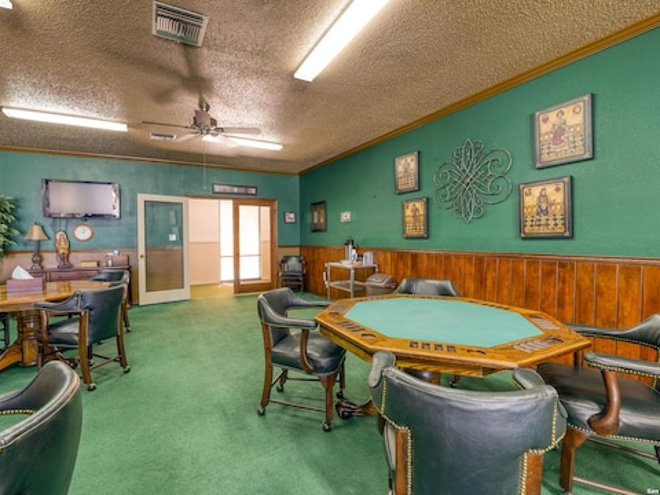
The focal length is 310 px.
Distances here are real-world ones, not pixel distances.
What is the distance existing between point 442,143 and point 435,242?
125 cm

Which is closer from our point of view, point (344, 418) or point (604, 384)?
point (604, 384)

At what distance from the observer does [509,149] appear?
3323mm

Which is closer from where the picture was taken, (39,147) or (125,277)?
(125,277)

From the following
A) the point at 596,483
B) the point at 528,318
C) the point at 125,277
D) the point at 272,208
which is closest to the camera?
the point at 596,483

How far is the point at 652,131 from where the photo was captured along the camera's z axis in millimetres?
2461

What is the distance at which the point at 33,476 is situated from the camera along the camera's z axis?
661 millimetres

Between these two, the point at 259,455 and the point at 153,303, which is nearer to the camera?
the point at 259,455

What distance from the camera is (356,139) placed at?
507 centimetres

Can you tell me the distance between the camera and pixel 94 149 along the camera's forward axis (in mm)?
5105

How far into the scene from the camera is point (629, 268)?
2570 mm

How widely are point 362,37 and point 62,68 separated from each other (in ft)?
8.83

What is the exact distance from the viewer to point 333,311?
207cm

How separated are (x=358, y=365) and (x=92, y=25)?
3579 millimetres

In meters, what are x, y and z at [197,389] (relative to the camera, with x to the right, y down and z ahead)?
(-1.14, 1.21, 2.55)

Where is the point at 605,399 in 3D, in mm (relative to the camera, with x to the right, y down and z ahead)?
(1277, 710, 1562)

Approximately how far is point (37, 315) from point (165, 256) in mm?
3256

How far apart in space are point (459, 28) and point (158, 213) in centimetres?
578

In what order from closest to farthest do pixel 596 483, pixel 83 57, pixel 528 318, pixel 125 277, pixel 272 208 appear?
1. pixel 596 483
2. pixel 528 318
3. pixel 83 57
4. pixel 125 277
5. pixel 272 208

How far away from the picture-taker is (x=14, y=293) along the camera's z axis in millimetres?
2710

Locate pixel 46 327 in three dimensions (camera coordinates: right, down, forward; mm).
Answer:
(-2448, 690, 2475)

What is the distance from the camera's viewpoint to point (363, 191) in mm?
5410

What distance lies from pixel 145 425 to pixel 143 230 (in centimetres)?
469
